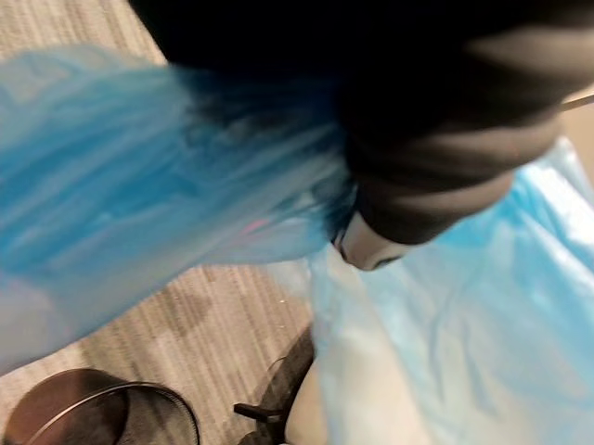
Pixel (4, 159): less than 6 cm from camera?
Nope
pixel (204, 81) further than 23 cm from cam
Nope
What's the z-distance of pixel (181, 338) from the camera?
About 67.7 cm from the camera.
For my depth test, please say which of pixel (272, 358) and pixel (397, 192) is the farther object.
That would be pixel (272, 358).
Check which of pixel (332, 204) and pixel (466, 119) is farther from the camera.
Pixel (332, 204) lies farther out.
